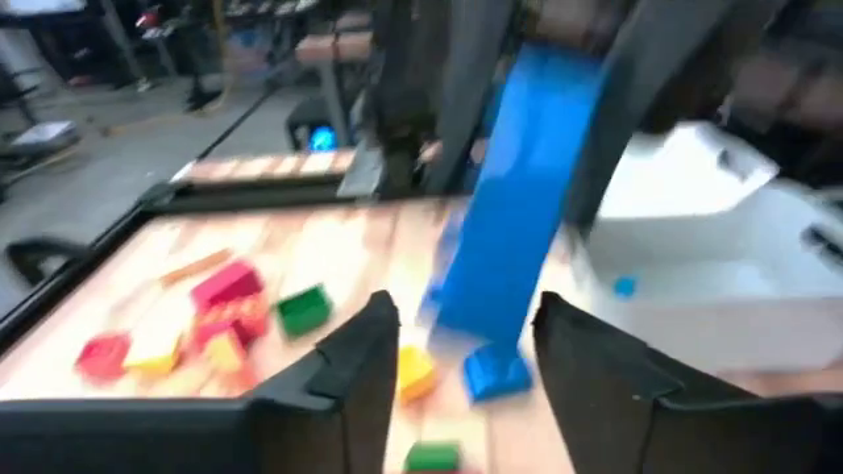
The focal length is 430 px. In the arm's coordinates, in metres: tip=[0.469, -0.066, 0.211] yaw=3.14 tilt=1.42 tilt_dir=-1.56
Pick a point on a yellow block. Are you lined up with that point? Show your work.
Yellow block: at (416, 373)
Going straight down, the gripper lands at: (464, 315)
Error right in the picture ~ -0.032 m
Error up in the picture ~ 0.141 m, ignoring height (the point only appears below the landing spot because of the viewpoint)
Picture right, in the arm's axes = (cos(yaw), sin(yaw)) = (cos(3.14), sin(3.14)) = (-1.000, 0.002)
Picture up, in the arm's axes = (-sin(yaw), cos(yaw)) = (-0.002, -1.000)
Move = error right * picture right + error up * picture up = -0.032 * (-1.000, 0.002) + 0.141 * (-0.002, -1.000) = (0.032, -0.141) m
Target = tip + move = (0.469, -0.066) + (0.032, -0.141) = (0.501, -0.207) m
Length of the move = sqrt(0.032**2 + (-0.141)**2) = 0.145 m
Lined up (within 0.02 m)? 0.145 >= 0.02, so no
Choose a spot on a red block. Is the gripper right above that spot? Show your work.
Red block: at (235, 283)
Going straight down, the gripper lands at: (464, 315)
Error right in the picture ~ -0.211 m
Error up in the picture ~ 0.258 m
Picture right, in the arm's axes = (cos(yaw), sin(yaw)) = (cos(3.14), sin(3.14)) = (-1.000, 0.002)
Picture up, in the arm's axes = (-sin(yaw), cos(yaw)) = (-0.002, -1.000)
Move = error right * picture right + error up * picture up = -0.211 * (-1.000, 0.002) + 0.258 * (-0.002, -1.000) = (0.210, -0.258) m
Target = tip + move = (0.469, -0.066) + (0.210, -0.258) = (0.679, -0.324) m
Length of the move = sqrt(0.210**2 + (-0.258)**2) = 0.333 m
Lined up (within 0.02 m)? 0.333 >= 0.02, so no
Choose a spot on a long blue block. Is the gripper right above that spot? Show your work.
Long blue block: at (555, 84)
Going straight down, the gripper lands at: (464, 315)
Error right in the picture ~ 0.023 m
Error up in the picture ~ 0.009 m
Picture right, in the arm's axes = (cos(yaw), sin(yaw)) = (cos(3.14), sin(3.14)) = (-1.000, 0.002)
Picture up, in the arm's axes = (-sin(yaw), cos(yaw)) = (-0.002, -1.000)
Move = error right * picture right + error up * picture up = 0.023 * (-1.000, 0.002) + 0.009 * (-0.002, -1.000) = (-0.023, -0.009) m
Target = tip + move = (0.469, -0.066) + (-0.023, -0.009) = (0.446, -0.075) m
Length of the move = sqrt((-0.023)**2 + (-0.009)**2) = 0.025 m
Lined up (within 0.02 m)? 0.025 >= 0.02, so no
